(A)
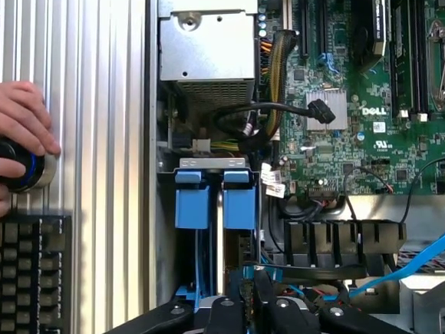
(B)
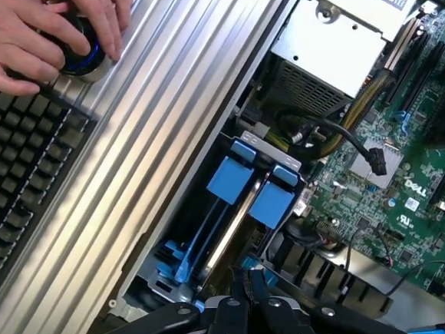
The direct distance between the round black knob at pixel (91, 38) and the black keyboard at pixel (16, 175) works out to 17.4 centimeters.
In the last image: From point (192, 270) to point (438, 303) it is 30.1 centimeters.
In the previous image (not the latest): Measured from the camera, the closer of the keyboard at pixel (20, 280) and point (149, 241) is point (149, 241).
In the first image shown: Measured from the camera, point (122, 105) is 37.6 centimeters away.
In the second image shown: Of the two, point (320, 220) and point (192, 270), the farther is point (320, 220).
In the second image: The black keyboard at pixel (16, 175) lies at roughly 33.0 centimeters from the camera.
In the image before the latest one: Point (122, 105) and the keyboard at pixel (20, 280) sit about 23.0 centimeters from each other.
